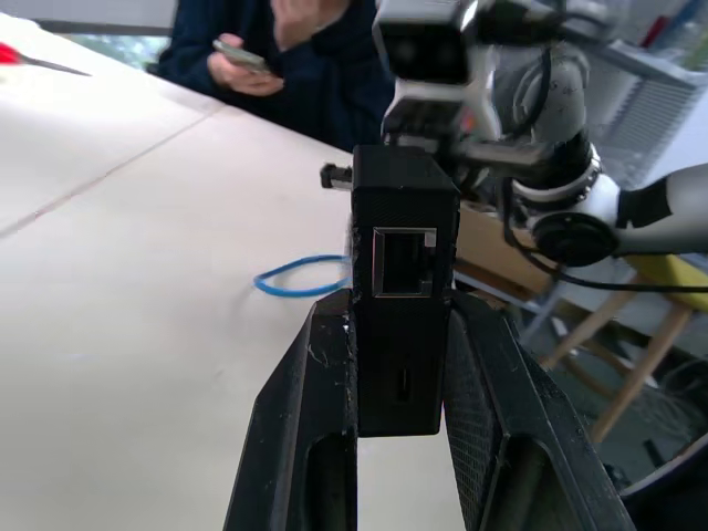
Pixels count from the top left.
### How far away from the viewer does the box at (401, 332) sit, in centimetres? Format: JSON
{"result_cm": 9.1}

### How far away from the viewer does pixel (186, 117) sit, in centimetres? Format: JSON
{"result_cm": 62.8}

### Which of these is closer to the viewer: pixel (246, 23) or pixel (620, 254)? Format: JSON
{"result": "pixel (620, 254)"}

### Is pixel (533, 249) farther from the camera than pixel (425, 424), or is it the other way around? Format: JSON
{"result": "pixel (533, 249)"}

### camera to pixel (287, 34) distance pls
[centimetres] Format: JSON
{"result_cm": 75.4}

